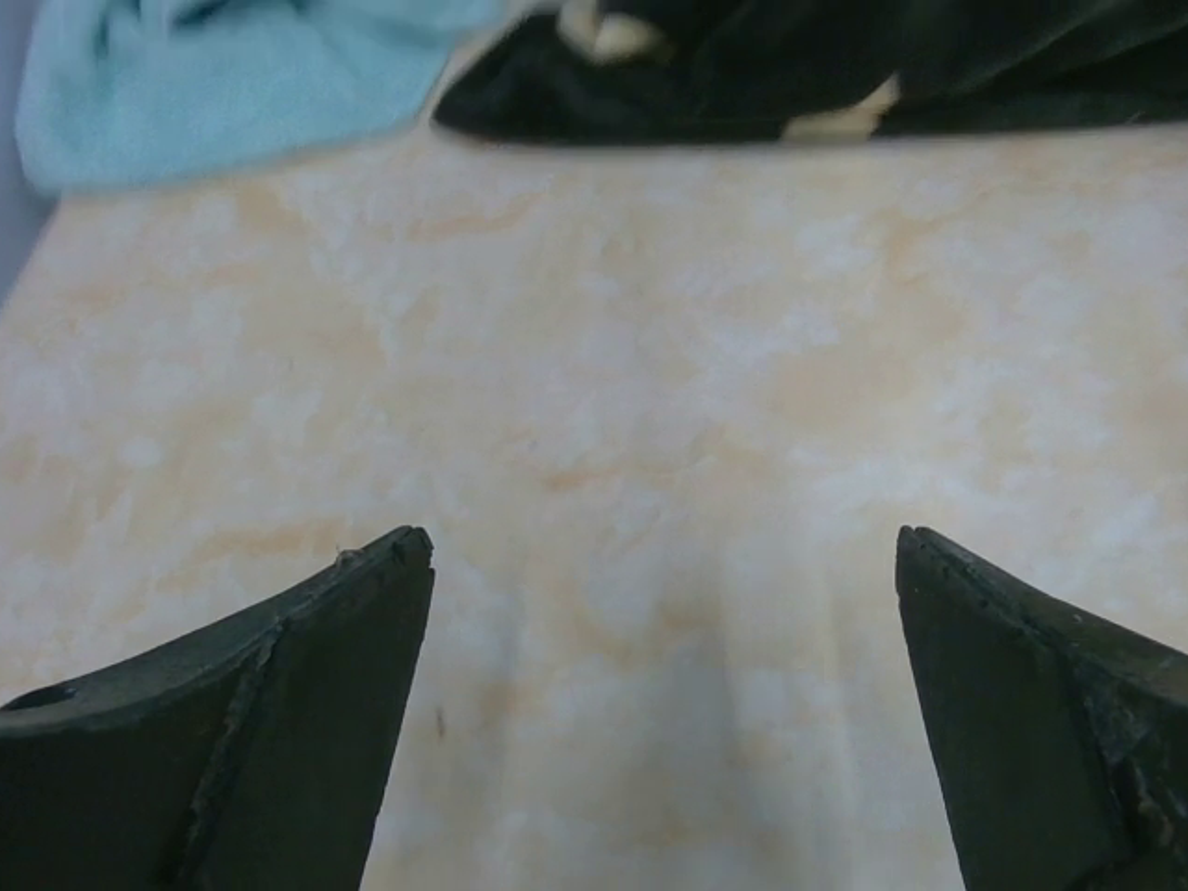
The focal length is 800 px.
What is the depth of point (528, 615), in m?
0.236
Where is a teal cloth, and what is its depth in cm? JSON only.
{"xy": [180, 88], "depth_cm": 37.2}
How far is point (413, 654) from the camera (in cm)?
13.9
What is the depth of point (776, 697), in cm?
21.6
